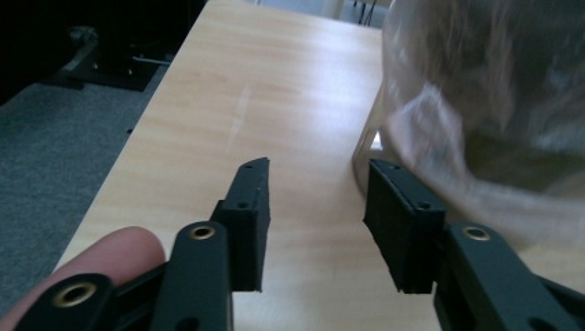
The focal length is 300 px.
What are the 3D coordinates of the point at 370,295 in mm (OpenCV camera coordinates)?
(45, 76, 174)

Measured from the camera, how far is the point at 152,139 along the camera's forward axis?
0.22 metres

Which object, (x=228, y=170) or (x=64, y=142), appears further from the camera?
(x=64, y=142)

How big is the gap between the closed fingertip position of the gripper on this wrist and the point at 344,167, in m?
0.13

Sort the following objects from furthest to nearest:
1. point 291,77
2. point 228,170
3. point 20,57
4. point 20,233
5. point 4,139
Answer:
point 4,139
point 20,57
point 20,233
point 291,77
point 228,170

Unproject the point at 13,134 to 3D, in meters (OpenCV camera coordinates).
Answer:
(-0.932, -0.104, 0.991)

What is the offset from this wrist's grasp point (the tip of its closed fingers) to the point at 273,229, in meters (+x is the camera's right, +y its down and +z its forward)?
(-0.022, 0.033, 0.077)

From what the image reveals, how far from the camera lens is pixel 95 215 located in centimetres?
17.4

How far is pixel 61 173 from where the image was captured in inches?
36.66

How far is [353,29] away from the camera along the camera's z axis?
1.381 ft

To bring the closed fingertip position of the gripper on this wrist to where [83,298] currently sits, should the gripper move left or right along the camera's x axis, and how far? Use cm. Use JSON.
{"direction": "left", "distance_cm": 4.6}

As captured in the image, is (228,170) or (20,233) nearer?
(228,170)

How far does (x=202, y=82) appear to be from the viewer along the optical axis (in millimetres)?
275

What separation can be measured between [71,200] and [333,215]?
0.96 m

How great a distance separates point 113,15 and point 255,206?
1.37m

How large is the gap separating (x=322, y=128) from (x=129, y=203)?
0.527 feet

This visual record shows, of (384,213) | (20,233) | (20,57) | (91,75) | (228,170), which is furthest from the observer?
(91,75)

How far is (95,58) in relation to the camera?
129.5 cm

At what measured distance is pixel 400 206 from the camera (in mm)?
80

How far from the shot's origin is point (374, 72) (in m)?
0.35

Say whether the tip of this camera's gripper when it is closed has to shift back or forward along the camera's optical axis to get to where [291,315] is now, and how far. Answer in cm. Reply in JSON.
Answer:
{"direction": "forward", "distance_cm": 4.6}

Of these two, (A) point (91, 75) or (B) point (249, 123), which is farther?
(A) point (91, 75)

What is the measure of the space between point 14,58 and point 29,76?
0.10 m

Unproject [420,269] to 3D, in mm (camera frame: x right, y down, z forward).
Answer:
(33, 27, 78)

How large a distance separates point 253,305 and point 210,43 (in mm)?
274

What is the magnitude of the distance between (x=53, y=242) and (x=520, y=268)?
1028mm

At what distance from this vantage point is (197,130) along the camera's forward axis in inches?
9.23
